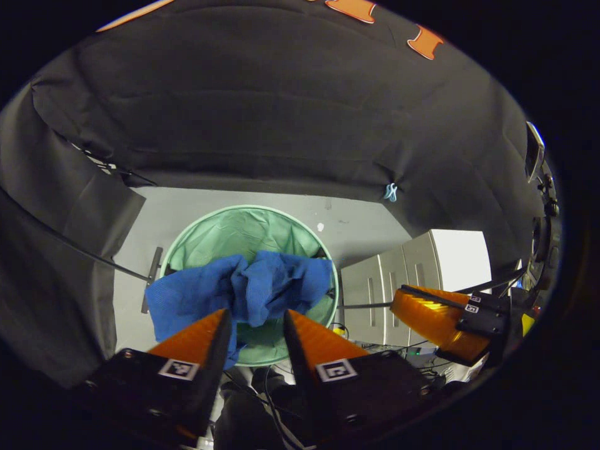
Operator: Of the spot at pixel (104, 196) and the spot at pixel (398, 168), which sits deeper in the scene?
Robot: The spot at pixel (398, 168)
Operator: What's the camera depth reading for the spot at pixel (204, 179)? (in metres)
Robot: 0.839m
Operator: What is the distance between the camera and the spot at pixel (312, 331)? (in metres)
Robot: 0.113m
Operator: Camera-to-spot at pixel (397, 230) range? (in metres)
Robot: 1.266m
